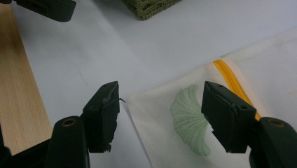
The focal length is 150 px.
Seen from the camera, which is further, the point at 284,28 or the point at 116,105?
the point at 284,28

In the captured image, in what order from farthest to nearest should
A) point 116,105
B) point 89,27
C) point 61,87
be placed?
point 89,27 → point 61,87 → point 116,105

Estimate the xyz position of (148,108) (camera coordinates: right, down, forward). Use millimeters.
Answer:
(0, 22, 140)

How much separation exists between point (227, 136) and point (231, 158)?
0.213 ft

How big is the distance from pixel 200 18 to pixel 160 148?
154 mm

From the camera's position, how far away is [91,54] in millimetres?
171

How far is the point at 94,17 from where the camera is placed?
194 mm

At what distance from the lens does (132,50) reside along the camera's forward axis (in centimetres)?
16.9

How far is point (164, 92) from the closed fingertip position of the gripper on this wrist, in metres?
0.03

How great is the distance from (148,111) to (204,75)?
6.6cm

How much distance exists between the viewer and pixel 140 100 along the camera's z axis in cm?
14.3

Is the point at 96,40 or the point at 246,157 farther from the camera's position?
the point at 96,40

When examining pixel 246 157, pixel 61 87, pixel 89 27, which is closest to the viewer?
pixel 246 157

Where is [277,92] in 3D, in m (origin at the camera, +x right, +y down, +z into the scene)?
(0.119, 0.008, 0.140)

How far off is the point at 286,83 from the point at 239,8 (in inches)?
4.08

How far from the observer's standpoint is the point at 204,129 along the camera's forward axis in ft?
0.42

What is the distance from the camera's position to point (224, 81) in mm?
144

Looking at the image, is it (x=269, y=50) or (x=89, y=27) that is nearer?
(x=269, y=50)

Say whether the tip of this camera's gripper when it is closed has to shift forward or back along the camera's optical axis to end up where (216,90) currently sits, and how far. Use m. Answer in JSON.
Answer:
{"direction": "back", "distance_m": 0.027}

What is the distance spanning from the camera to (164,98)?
5.61 inches

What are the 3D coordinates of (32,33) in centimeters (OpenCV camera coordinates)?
(-14.3, -6.2, 18.7)

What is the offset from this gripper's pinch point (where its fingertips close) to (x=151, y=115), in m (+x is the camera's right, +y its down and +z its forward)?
(-0.006, 0.022, 0.024)

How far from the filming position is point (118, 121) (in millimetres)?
136

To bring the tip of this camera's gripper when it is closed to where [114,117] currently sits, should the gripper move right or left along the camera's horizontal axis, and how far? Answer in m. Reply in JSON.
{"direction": "left", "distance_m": 0.027}

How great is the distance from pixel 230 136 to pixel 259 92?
97mm

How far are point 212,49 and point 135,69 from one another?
3.38 inches

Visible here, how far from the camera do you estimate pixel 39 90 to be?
0.16 metres
